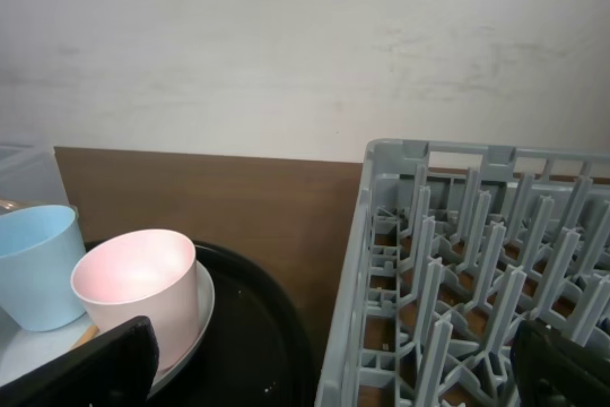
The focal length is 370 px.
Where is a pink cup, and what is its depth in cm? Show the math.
Position in the image: (134, 275)
Endpoints: (91, 250), (196, 319)
Span in the image = sqrt((196 - 91)^2 + (319 - 250)^2) = 126 px
True span: about 8.6 cm
Depth = focal length * true span / span in the image = 370 * 8.6 / 126 = 25.3 cm
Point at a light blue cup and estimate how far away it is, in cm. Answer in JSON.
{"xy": [42, 254], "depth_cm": 25.9}
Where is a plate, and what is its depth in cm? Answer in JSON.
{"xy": [11, 349], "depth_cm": 28.6}
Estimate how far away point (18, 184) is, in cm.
38.0
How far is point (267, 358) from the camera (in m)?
0.279
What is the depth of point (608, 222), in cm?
32.1
